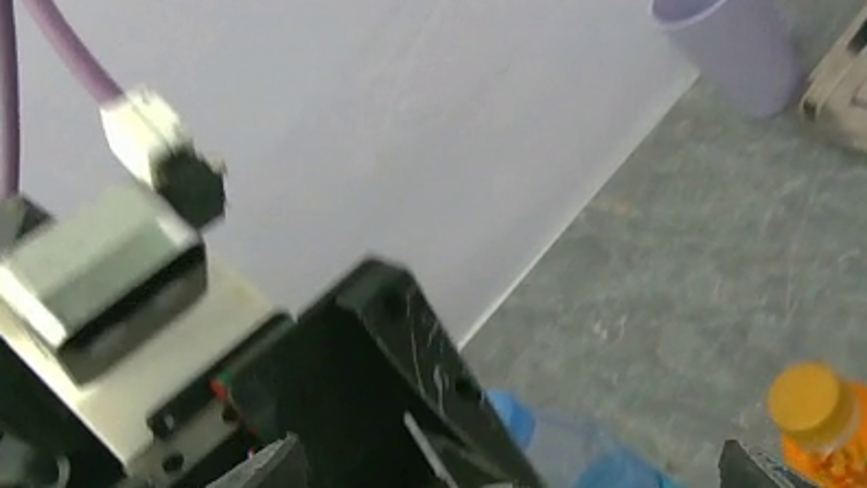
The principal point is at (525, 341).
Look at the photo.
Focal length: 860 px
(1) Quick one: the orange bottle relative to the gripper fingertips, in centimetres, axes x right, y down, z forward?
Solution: (16.5, 3.1, 28.2)
